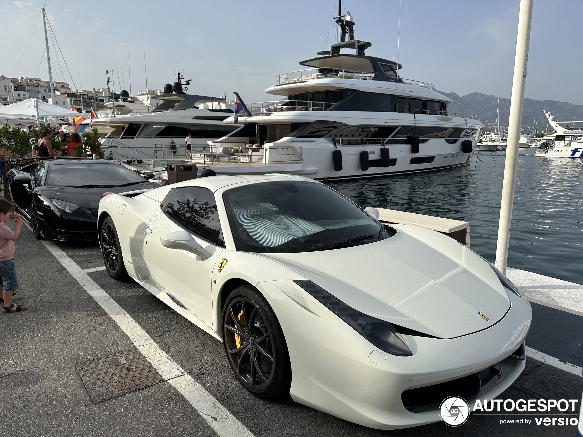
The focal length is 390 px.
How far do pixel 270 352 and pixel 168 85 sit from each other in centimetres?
3640

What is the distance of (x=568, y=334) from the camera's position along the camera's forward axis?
121 inches

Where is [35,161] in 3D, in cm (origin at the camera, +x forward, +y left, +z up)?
(759, 492, 110)

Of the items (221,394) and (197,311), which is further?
(197,311)

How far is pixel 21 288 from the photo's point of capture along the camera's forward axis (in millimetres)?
4297

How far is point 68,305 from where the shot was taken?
3854mm

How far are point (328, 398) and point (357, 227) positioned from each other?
1.44 meters

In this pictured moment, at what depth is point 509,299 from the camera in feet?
8.14

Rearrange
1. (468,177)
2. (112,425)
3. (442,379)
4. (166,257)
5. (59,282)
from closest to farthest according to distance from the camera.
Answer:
(442,379)
(112,425)
(166,257)
(59,282)
(468,177)

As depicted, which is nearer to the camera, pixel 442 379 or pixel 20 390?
pixel 442 379

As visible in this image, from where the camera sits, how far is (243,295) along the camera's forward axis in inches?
94.6

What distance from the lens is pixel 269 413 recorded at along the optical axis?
89.5 inches

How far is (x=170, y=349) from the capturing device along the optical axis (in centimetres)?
304

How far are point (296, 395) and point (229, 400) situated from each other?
1.73ft

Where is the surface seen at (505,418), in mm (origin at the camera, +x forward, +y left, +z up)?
(2234, -1214, -1130)

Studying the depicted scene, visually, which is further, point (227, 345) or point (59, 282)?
point (59, 282)

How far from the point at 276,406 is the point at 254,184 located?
1.70 m

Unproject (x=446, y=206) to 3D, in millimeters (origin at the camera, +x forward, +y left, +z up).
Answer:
(14977, -5864, 461)

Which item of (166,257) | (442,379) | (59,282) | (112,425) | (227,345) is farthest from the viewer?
(59,282)

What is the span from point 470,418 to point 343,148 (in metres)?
20.2

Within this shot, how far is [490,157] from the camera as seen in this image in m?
50.7

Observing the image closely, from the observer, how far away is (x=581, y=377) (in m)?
2.59

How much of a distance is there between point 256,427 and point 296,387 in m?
0.33
